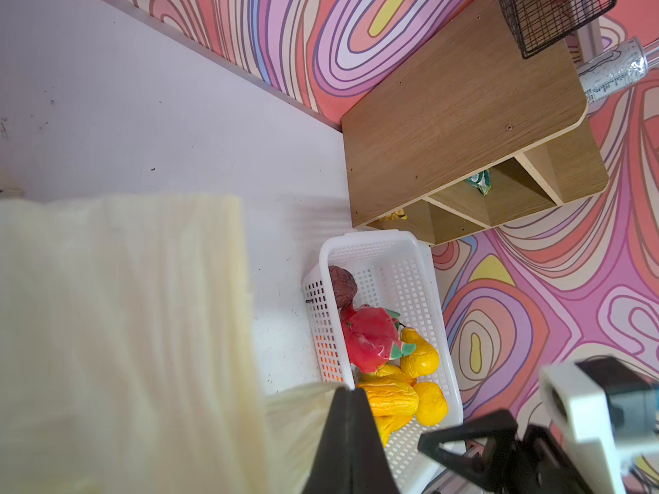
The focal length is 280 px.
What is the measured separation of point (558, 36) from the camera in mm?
310

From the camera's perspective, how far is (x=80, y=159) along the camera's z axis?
1.086 ft

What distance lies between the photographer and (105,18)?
38.9 centimetres

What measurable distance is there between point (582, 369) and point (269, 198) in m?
0.43

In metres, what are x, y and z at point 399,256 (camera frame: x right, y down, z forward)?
(0.147, 0.018, 0.573)

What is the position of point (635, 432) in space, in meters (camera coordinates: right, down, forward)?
(0.169, 0.096, 0.145)

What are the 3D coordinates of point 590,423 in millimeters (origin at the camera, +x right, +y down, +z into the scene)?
(147, 92, 150)

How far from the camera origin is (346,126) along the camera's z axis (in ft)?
2.15

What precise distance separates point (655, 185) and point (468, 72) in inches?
17.62

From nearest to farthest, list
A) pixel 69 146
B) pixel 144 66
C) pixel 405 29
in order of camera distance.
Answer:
pixel 69 146 < pixel 144 66 < pixel 405 29

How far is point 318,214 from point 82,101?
0.35 meters

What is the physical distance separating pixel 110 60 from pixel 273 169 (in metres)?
0.24

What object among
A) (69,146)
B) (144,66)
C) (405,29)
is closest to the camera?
(69,146)

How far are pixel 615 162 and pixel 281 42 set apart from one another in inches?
28.11

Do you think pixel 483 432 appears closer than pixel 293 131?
Yes

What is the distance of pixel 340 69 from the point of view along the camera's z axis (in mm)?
560

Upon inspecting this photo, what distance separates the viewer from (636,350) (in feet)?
1.65

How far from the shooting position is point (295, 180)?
1.742ft

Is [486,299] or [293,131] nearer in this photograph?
[293,131]

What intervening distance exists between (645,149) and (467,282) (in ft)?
1.46

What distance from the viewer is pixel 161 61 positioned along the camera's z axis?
16.69 inches

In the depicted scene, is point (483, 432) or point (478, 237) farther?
point (478, 237)

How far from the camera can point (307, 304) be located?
0.46 metres
